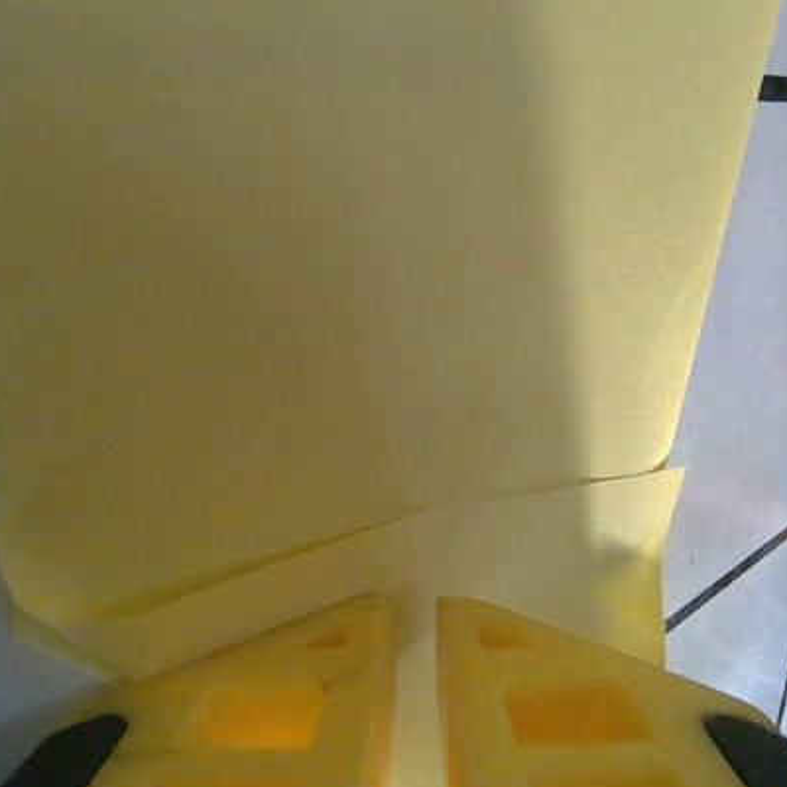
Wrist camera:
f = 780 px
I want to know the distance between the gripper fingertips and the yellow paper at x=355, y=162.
~5.6 centimeters.
